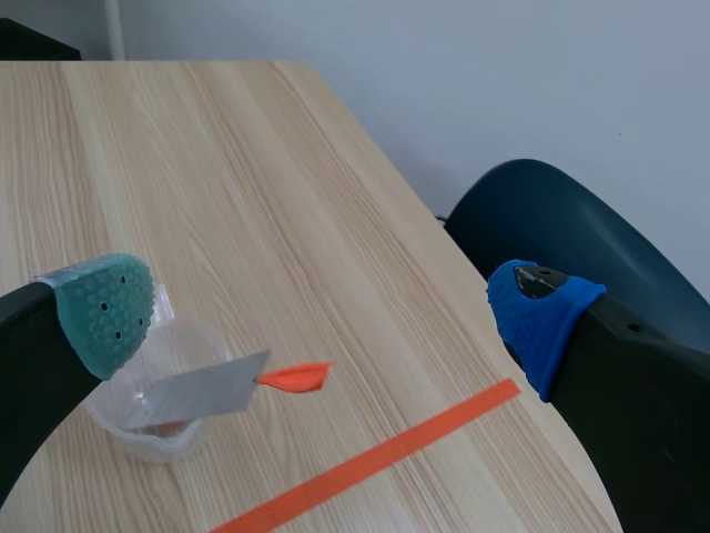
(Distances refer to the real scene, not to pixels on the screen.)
<question>Measure the point at (398, 101) to the point at (544, 179), straight line.</question>
<answer>47.7 cm</answer>
<question>How far does the camera sit from the point at (612, 194)?</question>
<answer>95.9 cm</answer>
<question>How much distance lies between the point at (275, 108) and the point at (692, 114), point to point?</question>
<answer>77.5 cm</answer>
<question>Could you estimate how far the point at (544, 179) is from the camera?</question>
<answer>63.1 cm</answer>
<question>Work out how far the point at (398, 101) is from the camera's viewpoint.</question>
<answer>99.5 cm</answer>
<question>distance camera the point at (275, 108)</question>
<answer>67.7 cm</answer>
<question>From this vantage point, how far off is the point at (692, 114)?</question>
<answer>81.2 cm</answer>
